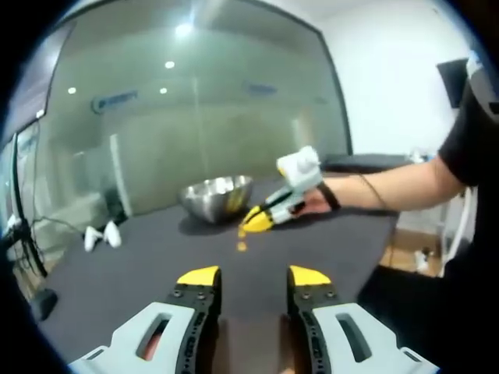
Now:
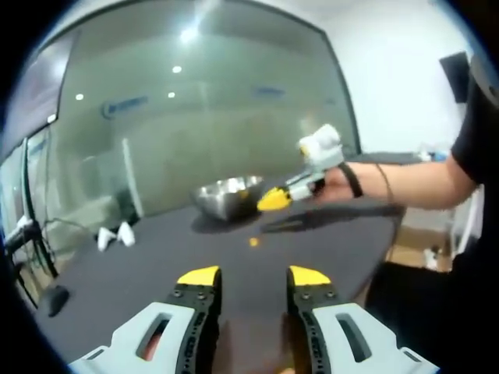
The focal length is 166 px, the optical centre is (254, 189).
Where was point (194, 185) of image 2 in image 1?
[183, 183]
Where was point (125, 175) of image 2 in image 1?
[113, 172]
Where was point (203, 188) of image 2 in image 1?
[191, 189]
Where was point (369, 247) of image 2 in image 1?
[363, 251]
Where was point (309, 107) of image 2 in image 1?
[301, 106]
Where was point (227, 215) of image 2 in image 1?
[214, 217]
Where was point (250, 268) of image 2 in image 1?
[240, 272]
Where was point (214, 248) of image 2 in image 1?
[203, 250]
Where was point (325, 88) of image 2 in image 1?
[318, 88]
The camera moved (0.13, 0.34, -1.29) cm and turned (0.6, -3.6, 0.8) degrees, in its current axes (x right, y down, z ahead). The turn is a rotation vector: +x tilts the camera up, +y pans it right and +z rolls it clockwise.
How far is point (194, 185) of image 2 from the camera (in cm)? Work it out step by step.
Match in image 1: (183, 183)
Lens distortion: too large to triangulate
Depth ≈ 73.1 cm
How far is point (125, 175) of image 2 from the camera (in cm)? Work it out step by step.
Match in image 1: (113, 172)
Lens distortion: too large to triangulate
Depth ≈ 55.9 cm
